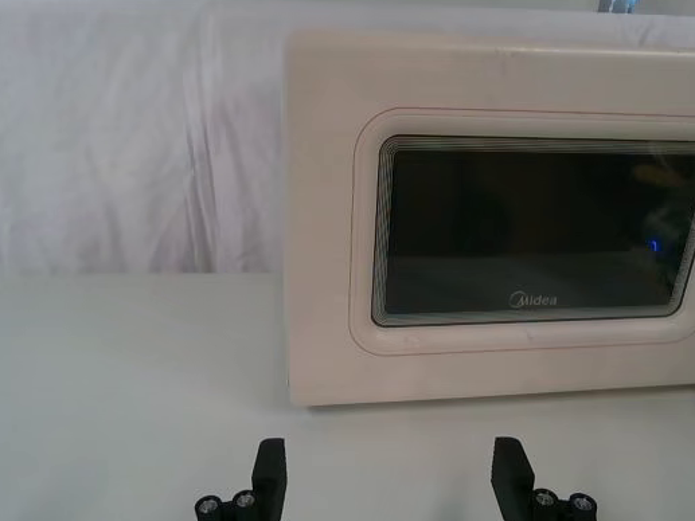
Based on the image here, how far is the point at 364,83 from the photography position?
0.29m

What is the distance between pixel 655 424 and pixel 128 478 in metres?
0.36

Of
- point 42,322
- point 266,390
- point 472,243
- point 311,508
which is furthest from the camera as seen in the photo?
point 42,322

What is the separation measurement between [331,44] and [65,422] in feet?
1.03

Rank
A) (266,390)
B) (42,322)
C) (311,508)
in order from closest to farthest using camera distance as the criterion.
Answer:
(311,508) < (266,390) < (42,322)

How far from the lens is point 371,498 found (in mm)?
312

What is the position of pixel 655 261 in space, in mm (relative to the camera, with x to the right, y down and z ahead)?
(218, 0, 370)

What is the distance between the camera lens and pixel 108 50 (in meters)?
0.61

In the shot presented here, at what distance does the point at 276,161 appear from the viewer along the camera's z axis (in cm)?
66.4

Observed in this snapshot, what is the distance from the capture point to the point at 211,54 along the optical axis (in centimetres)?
62.0

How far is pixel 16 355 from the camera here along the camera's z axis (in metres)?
0.46

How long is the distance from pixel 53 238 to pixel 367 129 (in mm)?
536

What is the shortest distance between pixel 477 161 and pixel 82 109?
50.8 centimetres

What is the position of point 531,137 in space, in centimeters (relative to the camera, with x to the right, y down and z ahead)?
(11.0, -7.4, 31.7)

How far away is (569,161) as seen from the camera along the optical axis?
0.33 meters

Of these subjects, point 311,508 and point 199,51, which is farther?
point 199,51

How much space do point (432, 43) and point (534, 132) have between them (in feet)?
0.27

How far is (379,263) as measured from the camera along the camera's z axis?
339 millimetres

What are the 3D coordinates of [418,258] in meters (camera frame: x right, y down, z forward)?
(0.046, -0.001, 0.343)

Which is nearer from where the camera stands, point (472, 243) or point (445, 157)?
point (445, 157)

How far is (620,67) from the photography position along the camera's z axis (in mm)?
307

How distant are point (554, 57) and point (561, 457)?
0.25 m
